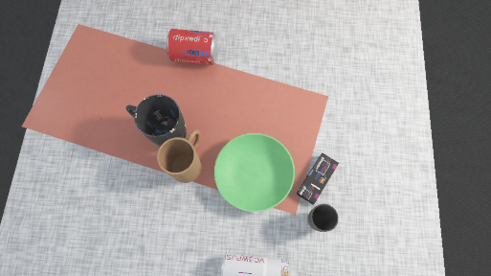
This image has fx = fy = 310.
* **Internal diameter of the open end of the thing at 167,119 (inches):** 3
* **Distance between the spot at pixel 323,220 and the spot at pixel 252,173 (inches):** 7
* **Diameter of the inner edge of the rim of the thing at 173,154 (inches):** 3
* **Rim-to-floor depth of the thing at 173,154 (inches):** 4
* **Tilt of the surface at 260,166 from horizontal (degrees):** 0
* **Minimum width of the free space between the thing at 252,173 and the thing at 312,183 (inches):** 1
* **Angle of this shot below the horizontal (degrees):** 71
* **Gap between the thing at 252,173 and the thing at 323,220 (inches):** 2
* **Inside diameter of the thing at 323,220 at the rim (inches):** 2
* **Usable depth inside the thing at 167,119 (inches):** 4
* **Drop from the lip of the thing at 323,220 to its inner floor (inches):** 3
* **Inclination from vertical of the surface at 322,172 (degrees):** 90
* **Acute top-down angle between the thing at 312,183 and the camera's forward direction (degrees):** 34
